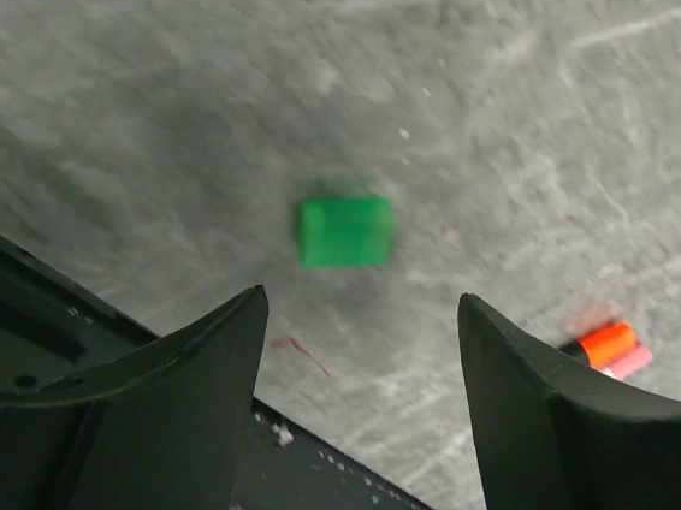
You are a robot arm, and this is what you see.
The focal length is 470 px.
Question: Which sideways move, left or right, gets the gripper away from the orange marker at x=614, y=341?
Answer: left

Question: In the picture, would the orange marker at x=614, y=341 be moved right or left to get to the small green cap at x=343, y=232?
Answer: left

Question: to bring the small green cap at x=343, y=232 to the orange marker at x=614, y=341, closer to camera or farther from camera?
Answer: farther

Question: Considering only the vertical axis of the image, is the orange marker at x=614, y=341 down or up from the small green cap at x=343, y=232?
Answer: down

